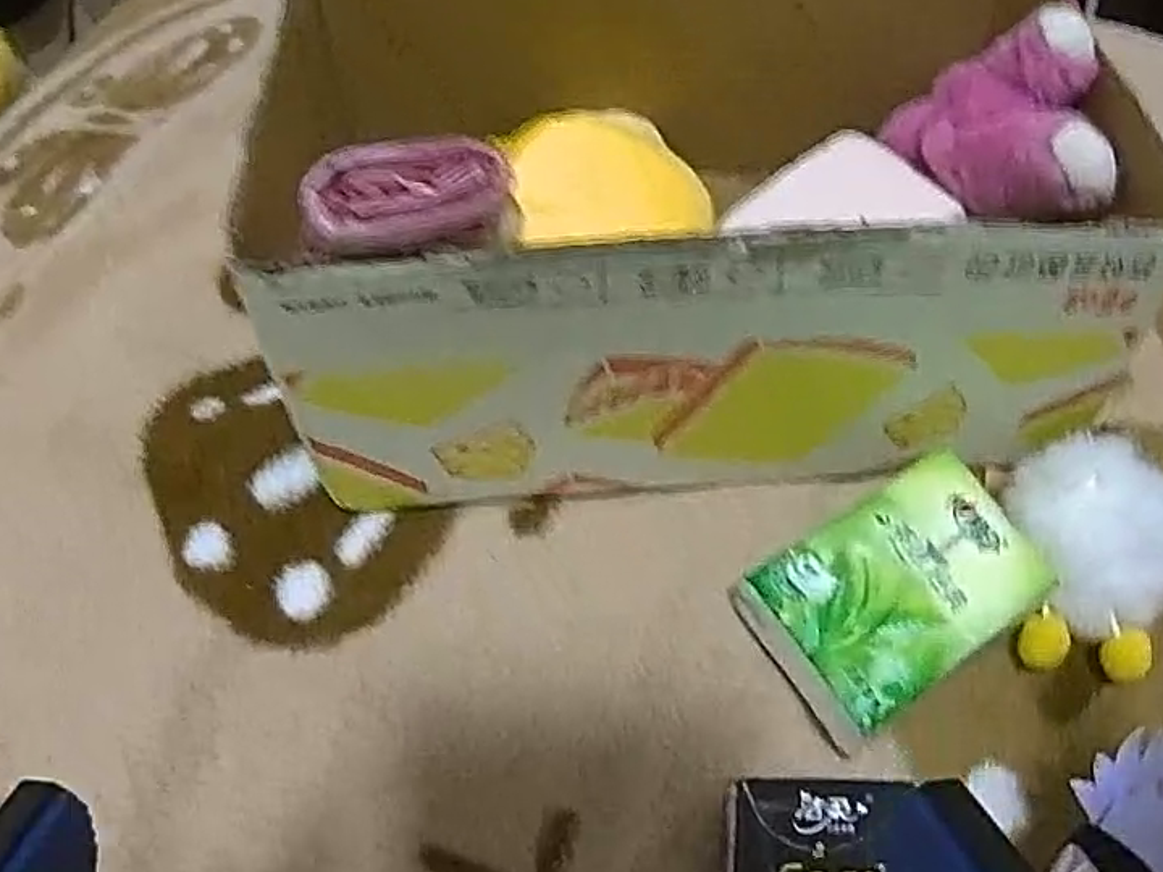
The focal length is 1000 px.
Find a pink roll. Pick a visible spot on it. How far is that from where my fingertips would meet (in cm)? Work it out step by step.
Where the fingertips would meet: at (490, 771), depth ≈ 13.1 cm
Pink roll: at (401, 194), depth ≈ 20.0 cm
Forward = object depth − fingertip depth = 20.0 − 13.1 = 6.9 cm
Right of the fingertips ≈ -1.9 cm
Down from the fingertips ≈ -10.0 cm
Total distance = √(forward² + right² + down²) = √(6.9² + (-1.9)² + (-10.0)²) = 12.3 cm
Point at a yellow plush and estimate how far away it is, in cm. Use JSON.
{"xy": [609, 184], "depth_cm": 30.4}
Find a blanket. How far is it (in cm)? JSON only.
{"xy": [120, 683], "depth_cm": 28.2}
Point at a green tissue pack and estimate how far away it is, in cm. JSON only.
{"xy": [894, 588], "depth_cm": 24.3}
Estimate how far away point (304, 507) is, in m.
0.31
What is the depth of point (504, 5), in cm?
30.0
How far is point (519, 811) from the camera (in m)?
0.25
